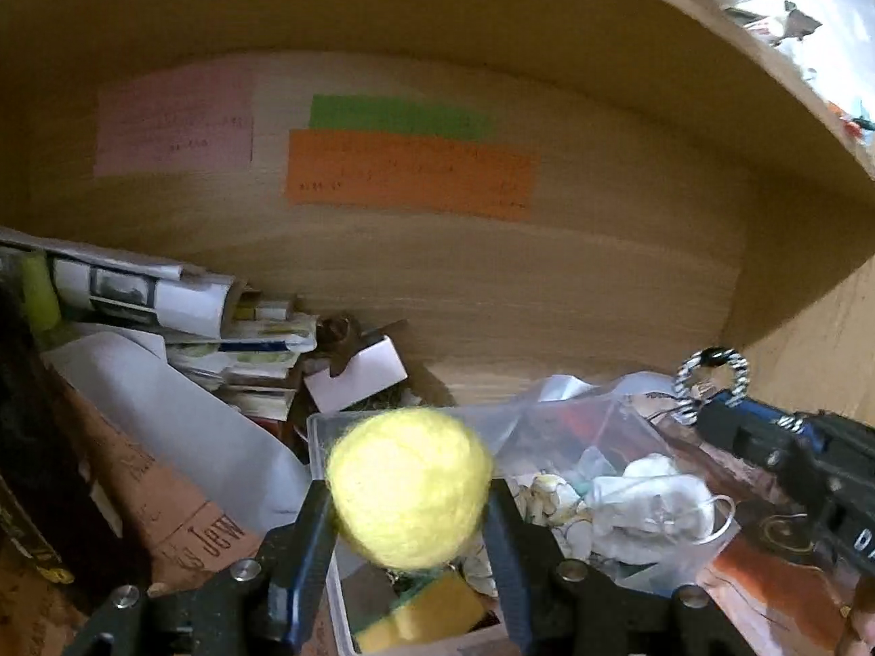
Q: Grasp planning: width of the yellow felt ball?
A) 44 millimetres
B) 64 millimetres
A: A
